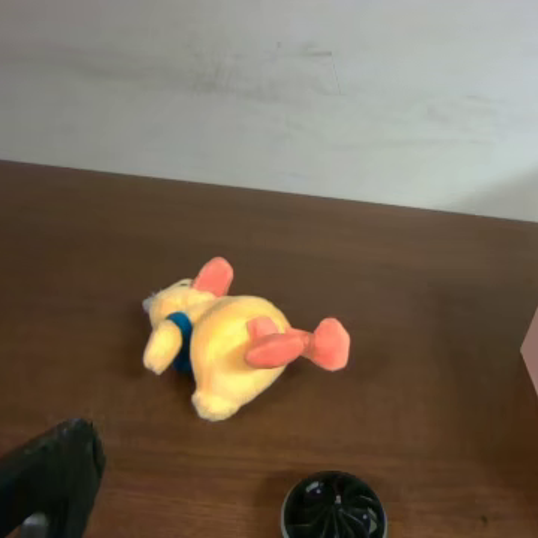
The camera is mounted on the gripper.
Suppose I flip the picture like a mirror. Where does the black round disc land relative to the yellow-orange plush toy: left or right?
Left
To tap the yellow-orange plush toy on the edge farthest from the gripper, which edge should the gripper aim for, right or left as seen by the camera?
Left
